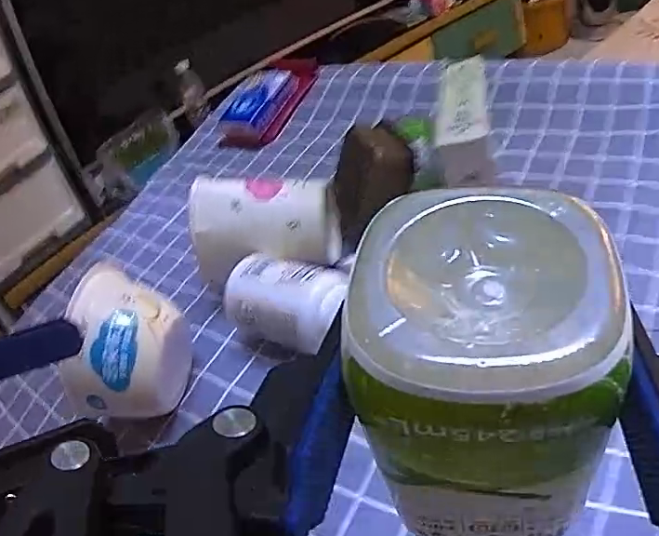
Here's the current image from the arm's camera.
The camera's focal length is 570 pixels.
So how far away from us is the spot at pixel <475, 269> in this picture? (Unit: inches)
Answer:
4.0 in
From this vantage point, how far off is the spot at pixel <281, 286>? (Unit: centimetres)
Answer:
30.2 cm
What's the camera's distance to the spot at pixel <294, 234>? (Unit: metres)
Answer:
0.333 m
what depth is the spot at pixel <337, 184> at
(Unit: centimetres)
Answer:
37.7 cm
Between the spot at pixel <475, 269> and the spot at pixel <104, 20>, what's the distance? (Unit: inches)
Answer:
66.1 in
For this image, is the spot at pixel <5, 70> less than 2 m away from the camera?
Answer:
yep
